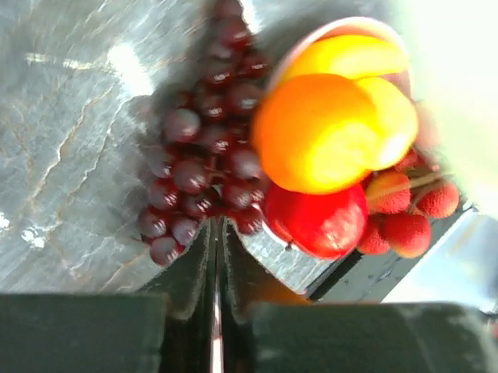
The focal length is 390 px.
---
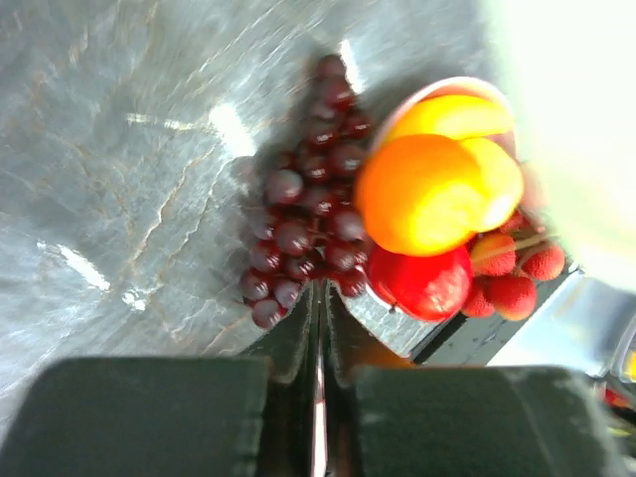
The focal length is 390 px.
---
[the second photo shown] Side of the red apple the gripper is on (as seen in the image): left
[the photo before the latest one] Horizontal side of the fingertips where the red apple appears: right
